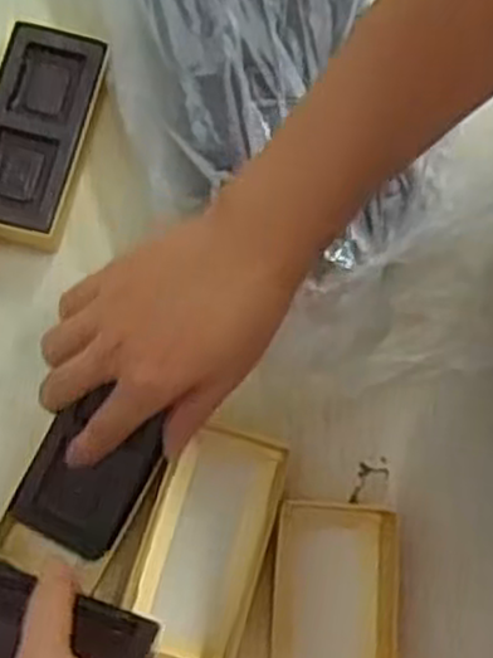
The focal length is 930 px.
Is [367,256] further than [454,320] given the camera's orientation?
No

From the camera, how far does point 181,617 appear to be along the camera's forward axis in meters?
0.466

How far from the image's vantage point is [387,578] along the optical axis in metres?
0.481

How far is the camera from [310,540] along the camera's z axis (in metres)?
0.482

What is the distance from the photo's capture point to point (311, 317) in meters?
0.424

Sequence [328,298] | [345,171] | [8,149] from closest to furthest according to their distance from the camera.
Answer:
[345,171]
[328,298]
[8,149]

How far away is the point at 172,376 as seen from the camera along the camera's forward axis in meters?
0.383

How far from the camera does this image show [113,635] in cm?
41.8

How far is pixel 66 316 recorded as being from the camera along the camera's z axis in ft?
1.346

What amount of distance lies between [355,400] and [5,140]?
228 millimetres

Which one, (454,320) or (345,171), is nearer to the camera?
(345,171)

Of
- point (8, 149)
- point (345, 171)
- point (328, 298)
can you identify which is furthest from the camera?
point (8, 149)

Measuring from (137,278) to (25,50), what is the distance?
0.572ft

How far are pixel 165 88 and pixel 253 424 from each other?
176mm

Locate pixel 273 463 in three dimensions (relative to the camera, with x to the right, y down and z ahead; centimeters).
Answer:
(1.3, 6.9, 48.4)

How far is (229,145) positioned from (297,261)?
0.261ft

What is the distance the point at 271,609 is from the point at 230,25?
0.952 feet

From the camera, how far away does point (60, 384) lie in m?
0.411

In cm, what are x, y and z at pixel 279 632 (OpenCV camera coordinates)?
(1.6, 15.1, 47.3)

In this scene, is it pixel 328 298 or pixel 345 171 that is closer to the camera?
pixel 345 171

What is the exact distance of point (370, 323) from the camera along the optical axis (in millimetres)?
437

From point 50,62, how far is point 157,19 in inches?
3.09

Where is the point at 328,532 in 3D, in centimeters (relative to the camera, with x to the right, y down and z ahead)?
(4.1, 10.3, 48.3)
